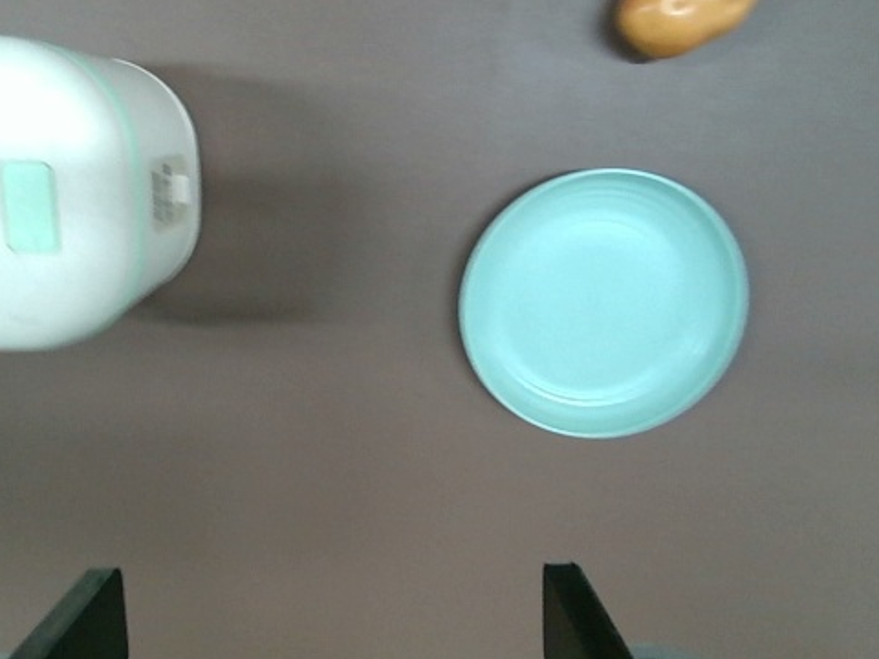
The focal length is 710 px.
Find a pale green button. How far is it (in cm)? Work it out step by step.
Pixel: (24, 178)
Endpoints: (24, 162), (35, 253)
Size in pixels = √((35 − 24)² + (253 − 162)²) = 92 px
Real size ≈ 4.4 cm
Depth = focal length × real size ÷ size in pixels = 710 × 4.4 ÷ 92 = 34.0 cm
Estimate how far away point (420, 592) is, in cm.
60.1
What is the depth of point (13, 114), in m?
0.333
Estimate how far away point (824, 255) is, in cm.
50.7
